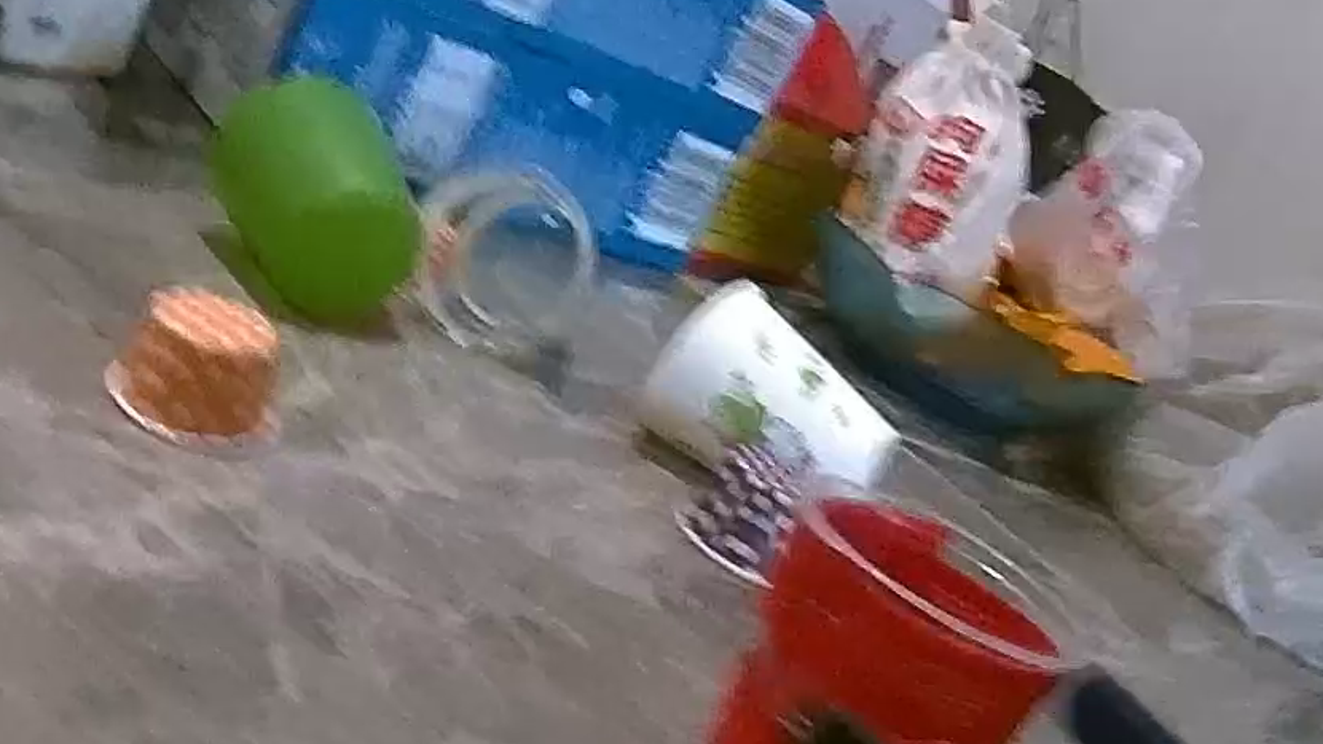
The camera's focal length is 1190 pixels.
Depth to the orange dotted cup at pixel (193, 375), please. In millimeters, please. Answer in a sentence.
In this image, the depth of the orange dotted cup at pixel (193, 375) is roughly 300 millimeters.
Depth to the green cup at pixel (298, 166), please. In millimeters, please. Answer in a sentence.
In this image, the depth of the green cup at pixel (298, 166) is roughly 405 millimeters.
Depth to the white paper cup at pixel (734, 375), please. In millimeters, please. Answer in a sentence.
In this image, the depth of the white paper cup at pixel (734, 375) is roughly 423 millimeters.
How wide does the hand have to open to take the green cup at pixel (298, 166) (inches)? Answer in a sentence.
A grasp on the green cup at pixel (298, 166) requires a jaw opening of about 2.5 inches.
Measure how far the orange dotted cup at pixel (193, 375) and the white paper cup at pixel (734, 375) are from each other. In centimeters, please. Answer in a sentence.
The 3D distance between the orange dotted cup at pixel (193, 375) and the white paper cup at pixel (734, 375) comes to 19.9 centimeters.
